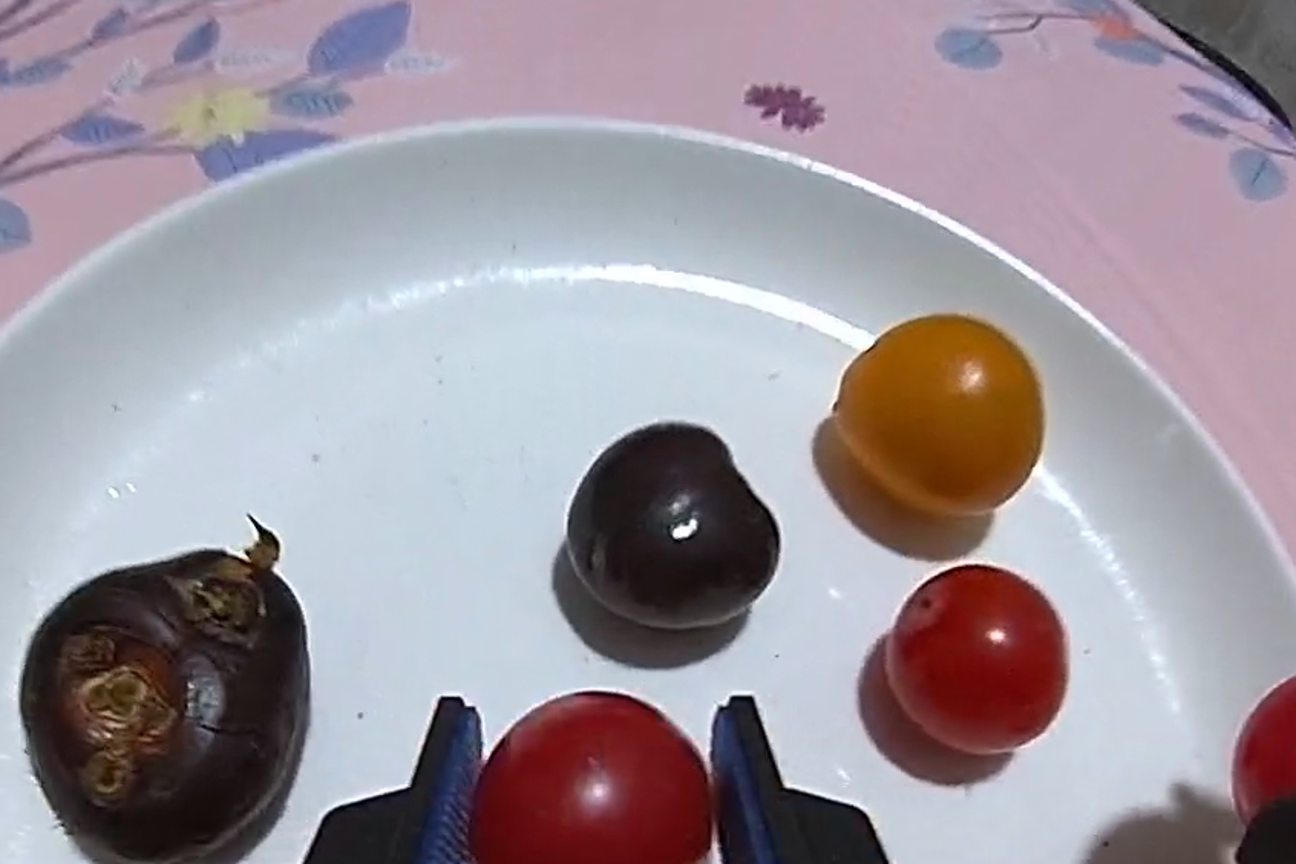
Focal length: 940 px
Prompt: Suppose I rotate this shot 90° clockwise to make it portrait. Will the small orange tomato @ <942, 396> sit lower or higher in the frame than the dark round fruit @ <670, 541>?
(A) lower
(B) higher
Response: A

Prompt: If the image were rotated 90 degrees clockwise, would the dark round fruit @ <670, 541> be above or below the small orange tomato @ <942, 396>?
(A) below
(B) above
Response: B

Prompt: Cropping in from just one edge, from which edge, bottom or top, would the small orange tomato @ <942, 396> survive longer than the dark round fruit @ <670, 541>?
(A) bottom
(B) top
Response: A

